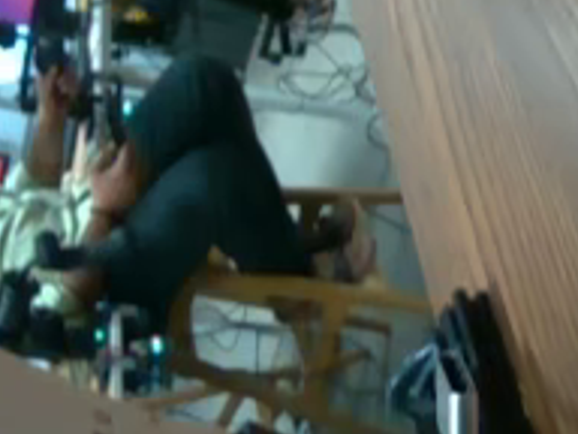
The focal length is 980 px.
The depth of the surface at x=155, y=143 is 1.73m.
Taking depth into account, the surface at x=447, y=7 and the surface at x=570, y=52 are 0.16m apart.
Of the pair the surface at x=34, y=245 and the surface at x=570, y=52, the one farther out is the surface at x=34, y=245.
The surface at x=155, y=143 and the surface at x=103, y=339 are 0.33m apart.
